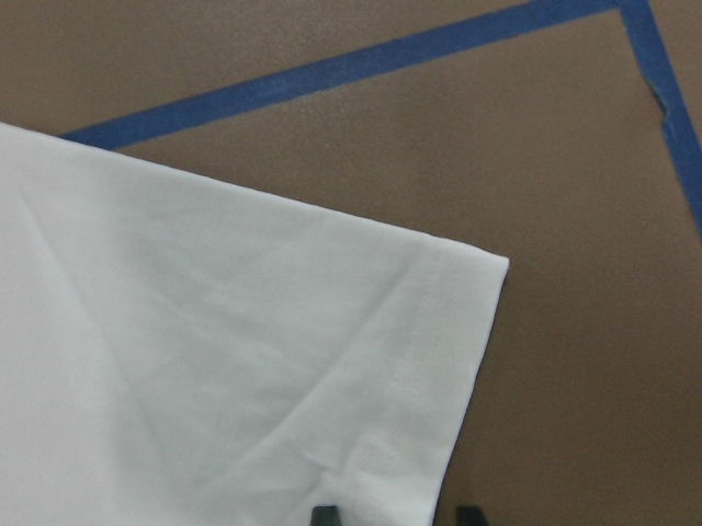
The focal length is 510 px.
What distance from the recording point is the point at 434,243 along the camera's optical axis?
0.524ft

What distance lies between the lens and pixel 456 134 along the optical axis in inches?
6.45

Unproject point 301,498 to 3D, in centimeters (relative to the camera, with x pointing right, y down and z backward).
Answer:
(-1.5, 7.1, -15.2)

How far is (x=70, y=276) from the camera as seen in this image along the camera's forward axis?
0.16 meters

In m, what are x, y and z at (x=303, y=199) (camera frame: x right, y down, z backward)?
(-0.016, -0.020, -0.164)

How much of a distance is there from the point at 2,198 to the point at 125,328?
0.201 ft

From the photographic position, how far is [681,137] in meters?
0.16

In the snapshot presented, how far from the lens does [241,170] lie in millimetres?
166

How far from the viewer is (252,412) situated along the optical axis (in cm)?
15.7

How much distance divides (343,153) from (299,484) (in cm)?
10.4

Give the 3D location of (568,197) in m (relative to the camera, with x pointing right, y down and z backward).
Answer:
(0.068, -0.020, -0.160)

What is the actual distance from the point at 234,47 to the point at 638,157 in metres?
0.14

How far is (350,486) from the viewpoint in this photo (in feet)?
0.50

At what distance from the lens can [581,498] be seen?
150mm

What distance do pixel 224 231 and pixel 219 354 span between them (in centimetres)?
3.9

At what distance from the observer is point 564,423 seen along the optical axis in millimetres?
153

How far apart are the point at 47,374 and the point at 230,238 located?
0.07m

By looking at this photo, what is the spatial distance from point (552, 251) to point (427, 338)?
0.157ft
